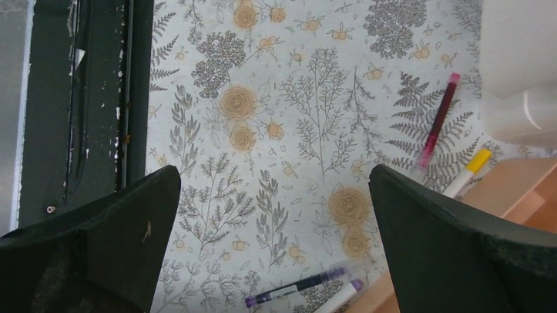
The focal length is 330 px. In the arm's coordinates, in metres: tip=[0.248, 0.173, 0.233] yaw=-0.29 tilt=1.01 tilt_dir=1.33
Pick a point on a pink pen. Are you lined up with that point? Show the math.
Pink pen: pixel (427, 151)
Going straight down, the gripper lands at: (291, 174)
Gap right in the picture ≈ 0.148 m
Gap up in the picture ≈ 0.024 m
Picture right, in the arm's axes = (cos(yaw), sin(yaw)) = (cos(-0.29), sin(-0.29)) = (0.958, -0.286)
Picture up, in the arm's axes = (-sin(yaw), cos(yaw)) = (0.286, 0.958)
Move = gap right × picture right + gap up × picture up = 0.148 × (0.958, -0.286) + 0.024 × (0.286, 0.958) = (0.149, -0.019) m
Goal = tip + move = (0.248, 0.173) + (0.149, -0.019) = (0.397, 0.154) m
Distance to move = √(0.149² + (-0.019)²) = 0.150 m
Lined up (within 0.02 m)? 0.150 ≥ 0.02, so no
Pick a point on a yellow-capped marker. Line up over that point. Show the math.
Yellow-capped marker: pixel (484, 154)
Going straight down, the gripper lands at: (291, 174)
Gap right in the picture ≈ 0.207 m
Gap up in the picture ≈ 0.021 m
Picture right, in the arm's axes = (cos(yaw), sin(yaw)) = (cos(-0.29), sin(-0.29)) = (0.958, -0.286)
Picture up, in the arm's axes = (-sin(yaw), cos(yaw)) = (0.286, 0.958)
Move = gap right × picture right + gap up × picture up = 0.207 × (0.958, -0.286) + 0.021 × (0.286, 0.958) = (0.204, -0.039) m
Goal = tip + move = (0.248, 0.173) + (0.204, -0.039) = (0.452, 0.134) m
Distance to move = √(0.204² + (-0.039)²) = 0.208 m
Already lined up (within 0.02 m)? 0.208 ≥ 0.02, so no
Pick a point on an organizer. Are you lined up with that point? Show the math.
Organizer: pixel (525, 181)
Going straight down, the gripper lands at: (291, 174)
Gap right in the picture ≈ 0.207 m
Gap up in the picture ≈ -0.007 m
Picture right, in the arm's axes = (cos(yaw), sin(yaw)) = (cos(-0.29), sin(-0.29)) = (0.958, -0.286)
Picture up, in the arm's axes = (-sin(yaw), cos(yaw)) = (0.286, 0.958)
Move = gap right × picture right + gap up × picture up = 0.207 × (0.958, -0.286) + (-0.007) × (0.286, 0.958) = (0.196, -0.066) m
Goal = tip + move = (0.248, 0.173) + (0.196, -0.066) = (0.444, 0.107) m
Distance to move = √(0.196² + (-0.066)²) = 0.207 m
Lined up (within 0.02 m)? 0.207 ≥ 0.02, so no
